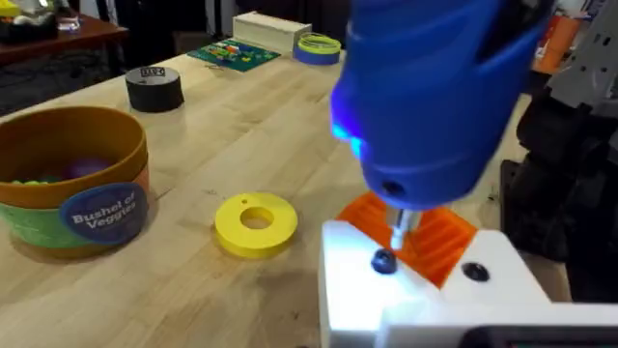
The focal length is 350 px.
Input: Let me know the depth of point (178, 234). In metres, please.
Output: It's 0.375 m away.
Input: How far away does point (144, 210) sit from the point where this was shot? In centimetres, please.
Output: Somewhere near 36.3 cm.
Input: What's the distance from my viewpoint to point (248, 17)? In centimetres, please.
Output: It's 99.7 cm away.
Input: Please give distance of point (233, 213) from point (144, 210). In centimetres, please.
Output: 9.0 cm
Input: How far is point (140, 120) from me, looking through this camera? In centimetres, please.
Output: About 56.5 cm from the camera.
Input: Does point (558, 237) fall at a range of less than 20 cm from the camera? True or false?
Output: False.
